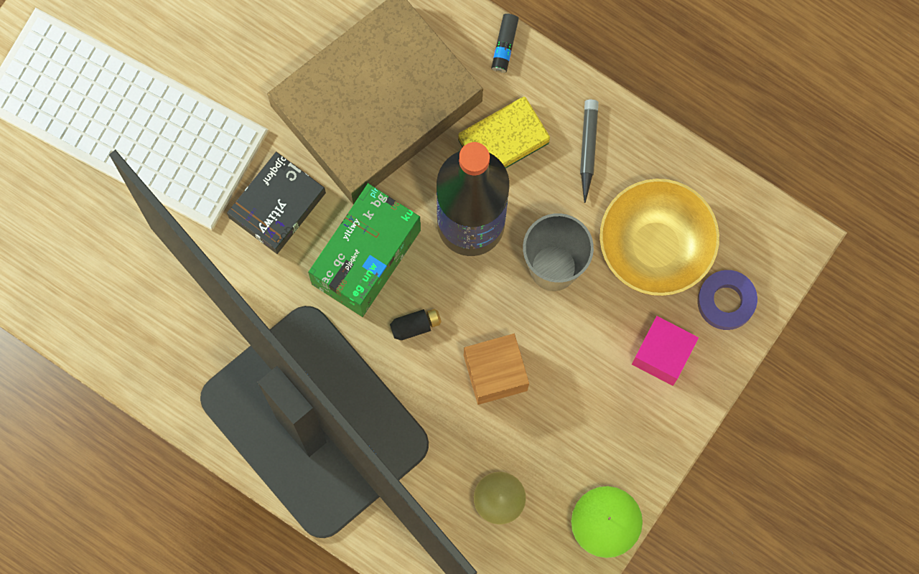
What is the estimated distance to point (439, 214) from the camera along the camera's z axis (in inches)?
98.38

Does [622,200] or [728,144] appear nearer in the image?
[622,200]

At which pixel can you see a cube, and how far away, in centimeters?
(496,369), 252.0 centimeters

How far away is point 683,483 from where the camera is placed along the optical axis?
3365mm

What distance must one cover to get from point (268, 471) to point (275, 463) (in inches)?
0.46

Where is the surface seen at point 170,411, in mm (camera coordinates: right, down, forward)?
(-318, 137, 2567)

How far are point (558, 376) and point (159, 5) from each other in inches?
24.48

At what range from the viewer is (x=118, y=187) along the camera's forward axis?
8.578 feet

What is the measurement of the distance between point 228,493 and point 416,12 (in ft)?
3.32

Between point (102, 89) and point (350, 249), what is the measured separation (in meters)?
0.35

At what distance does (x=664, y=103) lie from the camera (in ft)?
11.40

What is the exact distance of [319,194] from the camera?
8.485 feet

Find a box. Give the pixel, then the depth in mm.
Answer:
(365, 250), 2528 mm

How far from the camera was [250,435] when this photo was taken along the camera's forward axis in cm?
255.2

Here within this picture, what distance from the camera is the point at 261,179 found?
258.9 centimetres

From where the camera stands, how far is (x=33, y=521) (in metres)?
3.35

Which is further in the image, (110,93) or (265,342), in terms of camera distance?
(110,93)

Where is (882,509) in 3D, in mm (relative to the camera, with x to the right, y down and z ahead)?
(610, 321, 3360)
